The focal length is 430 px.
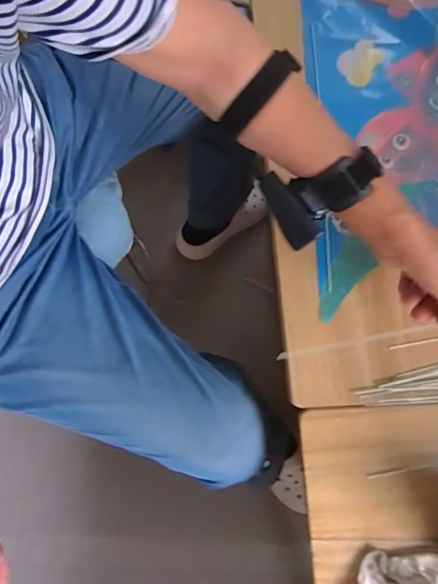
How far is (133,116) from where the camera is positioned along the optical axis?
49.7cm

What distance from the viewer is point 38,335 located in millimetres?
435

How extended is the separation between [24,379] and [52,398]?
3.4 centimetres

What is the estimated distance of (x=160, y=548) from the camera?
960 millimetres

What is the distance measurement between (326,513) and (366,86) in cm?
49.0

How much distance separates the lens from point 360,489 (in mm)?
436

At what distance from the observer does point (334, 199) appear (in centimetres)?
34.1

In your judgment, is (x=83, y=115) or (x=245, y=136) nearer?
(x=245, y=136)

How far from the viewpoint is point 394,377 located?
1.507 ft

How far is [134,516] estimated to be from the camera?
3.263 feet

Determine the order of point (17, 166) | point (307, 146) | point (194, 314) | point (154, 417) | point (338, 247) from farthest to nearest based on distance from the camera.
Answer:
point (194, 314) > point (338, 247) > point (154, 417) > point (17, 166) > point (307, 146)

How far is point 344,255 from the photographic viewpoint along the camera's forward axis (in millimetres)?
483

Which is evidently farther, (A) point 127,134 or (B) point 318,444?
(A) point 127,134

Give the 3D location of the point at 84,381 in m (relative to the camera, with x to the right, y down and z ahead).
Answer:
(-0.135, 0.088, 0.432)

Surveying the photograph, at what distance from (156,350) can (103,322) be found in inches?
2.55

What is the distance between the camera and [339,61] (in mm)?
532

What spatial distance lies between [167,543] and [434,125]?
949mm

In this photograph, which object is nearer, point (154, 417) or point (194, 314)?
point (154, 417)

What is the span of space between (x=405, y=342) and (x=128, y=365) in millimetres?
293

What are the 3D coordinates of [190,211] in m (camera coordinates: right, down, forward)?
(-0.061, -0.171, 0.890)

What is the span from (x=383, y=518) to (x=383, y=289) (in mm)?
223

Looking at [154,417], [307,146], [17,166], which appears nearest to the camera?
[307,146]

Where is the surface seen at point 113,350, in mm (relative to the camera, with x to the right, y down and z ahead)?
(-111, 61, 453)
